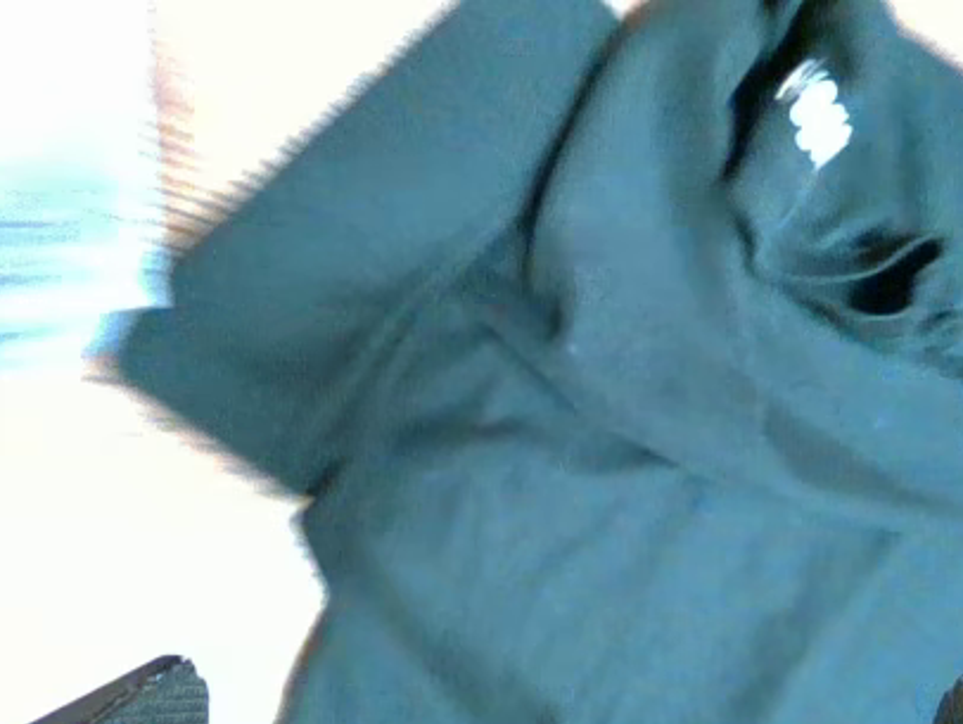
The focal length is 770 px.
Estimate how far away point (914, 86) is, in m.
0.29
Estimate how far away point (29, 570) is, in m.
0.23
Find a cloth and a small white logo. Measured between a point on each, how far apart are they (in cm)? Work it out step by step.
Cloth: at (776, 418), depth ~ 30.1 cm
Small white logo: at (819, 117), depth ~ 28.0 cm
Gap across the image ~ 11.0 cm
Depth gap = 30.1 - 28.0 = 2.1 cm
Distance = sqrt(gap across the image**2 + depth gap**2) = sqrt(11.0**2 + 2.1**2) = 11.2 cm
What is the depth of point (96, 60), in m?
0.21
